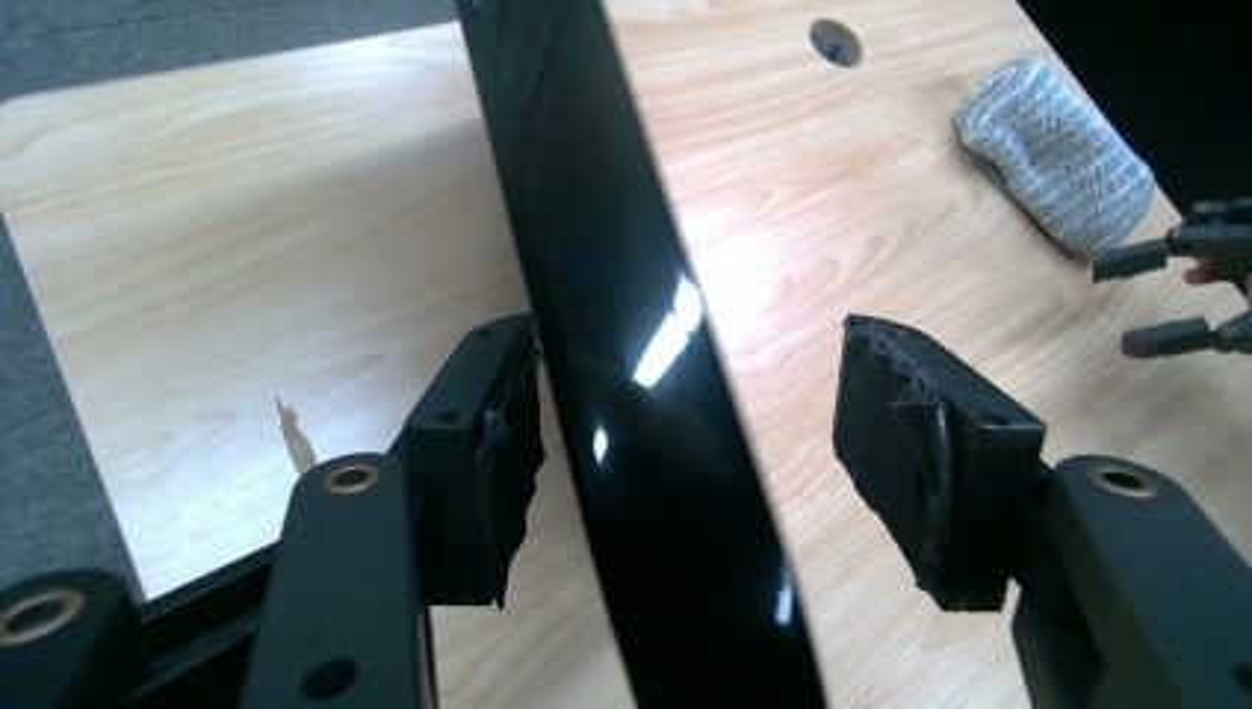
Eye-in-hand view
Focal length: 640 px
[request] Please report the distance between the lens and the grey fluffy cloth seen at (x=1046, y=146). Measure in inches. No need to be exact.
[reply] 19
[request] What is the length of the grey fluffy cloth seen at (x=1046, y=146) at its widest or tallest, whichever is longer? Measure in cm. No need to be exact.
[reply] 16
